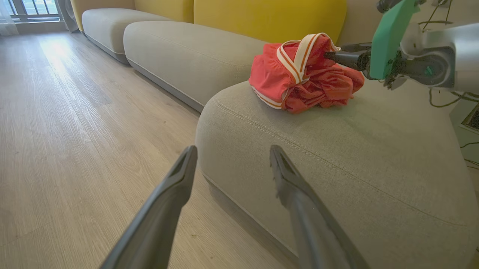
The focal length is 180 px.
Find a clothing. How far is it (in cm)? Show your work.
Pixel: (303, 78)
Edge pixels: (299, 40), (311, 107)
Apparent span = √((311 - 299)² + (107 - 40)²) = 68 px
True span ≈ 12.5 cm
Distance = focal length × true span / apparent span = 180 × 12.5 / 68 = 33.1 cm
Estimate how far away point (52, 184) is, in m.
0.565
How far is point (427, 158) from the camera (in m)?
0.292
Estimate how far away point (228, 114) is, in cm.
40.5
